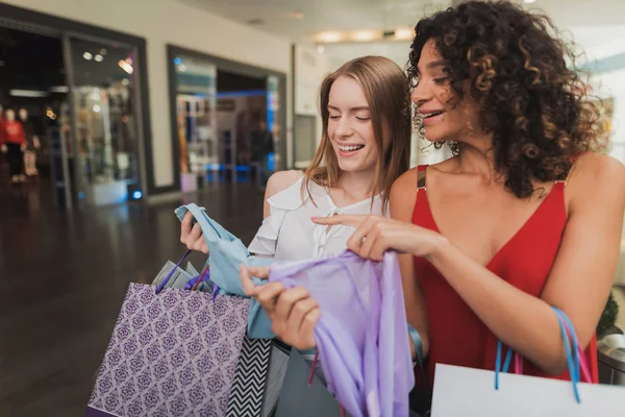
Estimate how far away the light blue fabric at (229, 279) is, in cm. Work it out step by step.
Edges: (184, 204), (272, 338)
True size ≈ 37.5 cm
Size in pixels = √((272 − 184)² + (338 − 204)²) = 160 px
Focal length ≈ 450 px
Depth = focal length × true size / size in pixels = 450 × 37.5 / 160 = 105.5 cm
